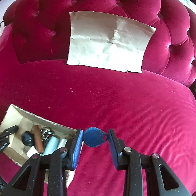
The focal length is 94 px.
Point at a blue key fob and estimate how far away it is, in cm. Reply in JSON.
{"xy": [94, 136], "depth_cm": 11.5}
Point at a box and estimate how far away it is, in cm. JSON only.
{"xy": [18, 117], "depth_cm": 21.1}
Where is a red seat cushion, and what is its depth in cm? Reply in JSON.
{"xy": [143, 108], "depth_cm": 26.2}
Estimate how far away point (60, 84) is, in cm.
29.6
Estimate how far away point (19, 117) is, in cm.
21.4
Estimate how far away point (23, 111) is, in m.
0.176
